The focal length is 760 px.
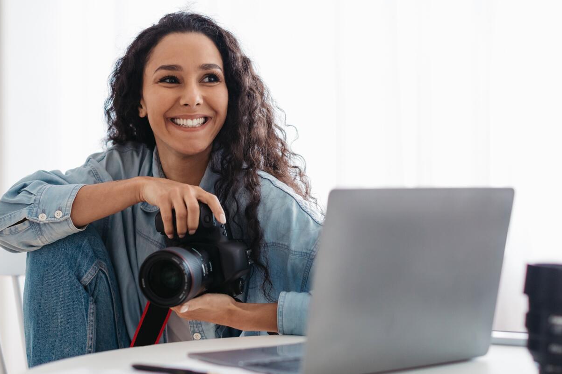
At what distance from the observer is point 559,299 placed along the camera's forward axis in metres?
0.76

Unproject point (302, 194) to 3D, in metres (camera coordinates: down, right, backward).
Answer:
(0.02, 0.05, -1.72)

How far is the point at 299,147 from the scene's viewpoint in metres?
2.91

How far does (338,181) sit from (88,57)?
1276 millimetres

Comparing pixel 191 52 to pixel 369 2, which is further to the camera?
pixel 369 2

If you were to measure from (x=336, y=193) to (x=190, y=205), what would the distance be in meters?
0.47

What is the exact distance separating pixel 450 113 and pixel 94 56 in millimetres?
1573

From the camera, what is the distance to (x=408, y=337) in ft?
2.71

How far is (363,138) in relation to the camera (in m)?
2.80

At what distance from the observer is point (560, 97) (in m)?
2.52

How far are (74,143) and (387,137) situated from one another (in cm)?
139

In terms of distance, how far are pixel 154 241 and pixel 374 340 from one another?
771 mm

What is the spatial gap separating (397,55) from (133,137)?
4.32ft

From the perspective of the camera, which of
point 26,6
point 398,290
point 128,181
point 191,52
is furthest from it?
point 26,6

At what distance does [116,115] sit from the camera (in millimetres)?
1759

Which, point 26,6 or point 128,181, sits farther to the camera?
point 26,6

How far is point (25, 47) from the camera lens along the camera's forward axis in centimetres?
318

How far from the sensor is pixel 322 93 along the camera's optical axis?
2.86 meters

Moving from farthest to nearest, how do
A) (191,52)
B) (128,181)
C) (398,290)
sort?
(191,52)
(128,181)
(398,290)

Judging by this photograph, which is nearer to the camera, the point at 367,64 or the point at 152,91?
the point at 152,91

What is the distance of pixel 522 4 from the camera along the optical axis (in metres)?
2.57

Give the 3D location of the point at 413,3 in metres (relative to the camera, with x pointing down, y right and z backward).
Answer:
(-0.65, 0.47, -2.73)

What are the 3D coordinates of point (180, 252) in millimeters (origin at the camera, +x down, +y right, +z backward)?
(91, -138, -1035)
